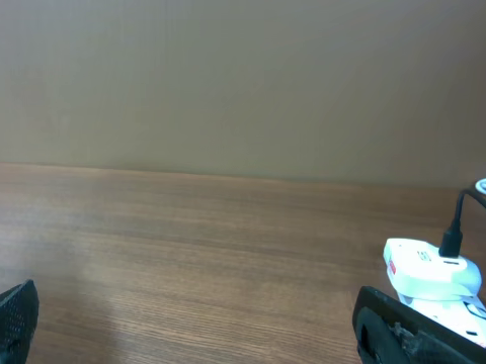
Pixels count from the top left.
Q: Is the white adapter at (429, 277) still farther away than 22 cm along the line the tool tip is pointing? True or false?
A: false
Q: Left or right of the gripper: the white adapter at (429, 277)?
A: right
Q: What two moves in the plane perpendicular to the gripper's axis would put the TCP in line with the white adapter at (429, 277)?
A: right by 20.8 cm, down by 12.9 cm
